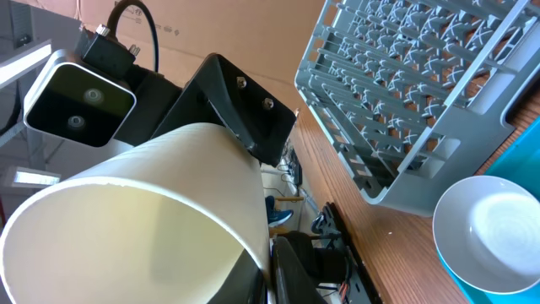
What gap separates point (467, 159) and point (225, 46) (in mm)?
739

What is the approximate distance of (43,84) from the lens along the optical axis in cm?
14.0

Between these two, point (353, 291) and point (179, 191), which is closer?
point (179, 191)

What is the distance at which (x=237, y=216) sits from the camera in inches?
2.90

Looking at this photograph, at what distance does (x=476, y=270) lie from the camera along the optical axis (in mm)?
306

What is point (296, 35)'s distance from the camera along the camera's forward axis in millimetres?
878

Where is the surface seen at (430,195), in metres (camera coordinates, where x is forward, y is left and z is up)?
(0.371, -0.223, -0.061)

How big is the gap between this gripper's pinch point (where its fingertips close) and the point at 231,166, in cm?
3.2

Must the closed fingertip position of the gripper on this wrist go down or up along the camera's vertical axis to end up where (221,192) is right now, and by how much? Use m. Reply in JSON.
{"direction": "up", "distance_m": 0.023}

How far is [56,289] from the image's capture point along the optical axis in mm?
88

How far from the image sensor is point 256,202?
9.2cm

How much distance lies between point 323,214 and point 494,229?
341mm

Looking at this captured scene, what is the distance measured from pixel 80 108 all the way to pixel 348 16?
711 millimetres

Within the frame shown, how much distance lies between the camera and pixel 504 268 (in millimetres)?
301

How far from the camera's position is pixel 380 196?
372 mm

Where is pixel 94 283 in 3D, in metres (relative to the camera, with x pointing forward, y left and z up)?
(0.098, 0.062, -0.048)

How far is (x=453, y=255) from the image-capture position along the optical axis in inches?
12.63

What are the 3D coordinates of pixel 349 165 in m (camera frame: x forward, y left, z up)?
(0.465, -0.139, -0.024)

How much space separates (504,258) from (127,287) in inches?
15.07

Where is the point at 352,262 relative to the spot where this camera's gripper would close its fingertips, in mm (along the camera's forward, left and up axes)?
(410, -157, -171)

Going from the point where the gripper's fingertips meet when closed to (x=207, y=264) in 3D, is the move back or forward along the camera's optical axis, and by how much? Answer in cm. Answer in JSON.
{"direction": "forward", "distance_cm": 3.4}

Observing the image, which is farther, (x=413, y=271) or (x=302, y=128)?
(x=302, y=128)

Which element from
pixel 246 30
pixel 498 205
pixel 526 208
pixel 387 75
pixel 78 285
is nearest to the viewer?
pixel 78 285

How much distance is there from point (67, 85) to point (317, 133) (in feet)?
2.230

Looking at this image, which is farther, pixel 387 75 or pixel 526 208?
pixel 387 75

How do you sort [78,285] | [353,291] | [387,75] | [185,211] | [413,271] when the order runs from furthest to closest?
[387,75] > [353,291] > [413,271] > [185,211] > [78,285]

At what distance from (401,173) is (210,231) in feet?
0.955
